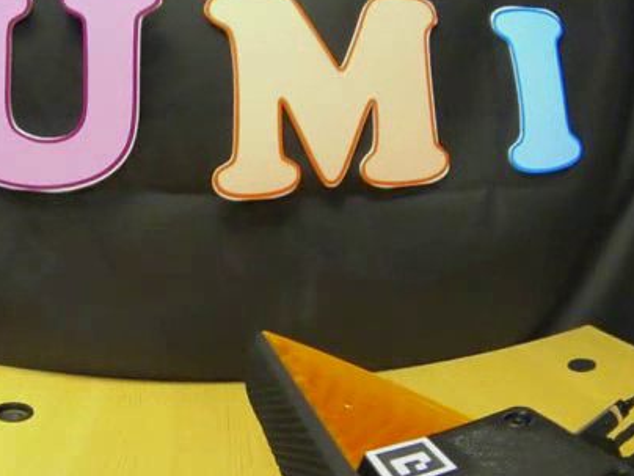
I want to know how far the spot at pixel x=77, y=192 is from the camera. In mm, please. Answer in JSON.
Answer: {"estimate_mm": 566}
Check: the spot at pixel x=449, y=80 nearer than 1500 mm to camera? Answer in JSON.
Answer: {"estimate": true}
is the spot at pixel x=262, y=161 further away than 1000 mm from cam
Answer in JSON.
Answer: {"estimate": false}
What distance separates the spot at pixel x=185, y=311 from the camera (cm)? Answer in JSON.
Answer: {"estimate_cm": 66.4}
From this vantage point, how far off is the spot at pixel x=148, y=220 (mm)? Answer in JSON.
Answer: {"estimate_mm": 603}
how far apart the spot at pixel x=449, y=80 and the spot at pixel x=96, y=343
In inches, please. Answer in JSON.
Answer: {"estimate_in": 25.3}
